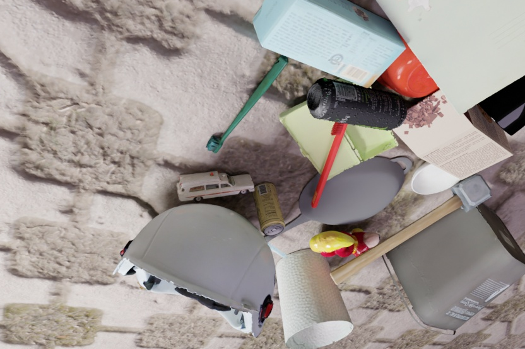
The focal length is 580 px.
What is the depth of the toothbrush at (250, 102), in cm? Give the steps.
Edges: (284, 56), (209, 151)
Actual span parallel to the image plane ≈ 16.0 cm
Span in the image = √((284 - 209)² + (151 - 56)²) = 121 px
Depth = focal length × actual span / span in the image = 580 × 16.0 / 121 = 76.7 cm
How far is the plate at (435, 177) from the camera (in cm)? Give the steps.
Edges: (411, 179), (459, 179)
Actual span parallel to the image plane ≈ 8.5 cm
Span in the image = 459 - 411 = 48 px
Depth = focal length × actual span / span in the image = 580 × 8.5 / 48 = 102.7 cm
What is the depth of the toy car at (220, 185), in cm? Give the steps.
Edges: (176, 189), (252, 180)
Actual span parallel to the image plane ≈ 11.5 cm
Span in the image = √((252 - 176)² + (189 - 180)²) = 77 px
Depth = focal length × actual span / span in the image = 580 × 11.5 / 77 = 86.6 cm
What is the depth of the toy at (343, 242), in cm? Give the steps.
Edges: (309, 246), (366, 242)
Actual span parallel to the image plane ≈ 10.8 cm
Span in the image = √((366 - 309)² + (246 - 242)²) = 57 px
Depth = focal length × actual span / span in the image = 580 × 10.8 / 57 = 109.9 cm
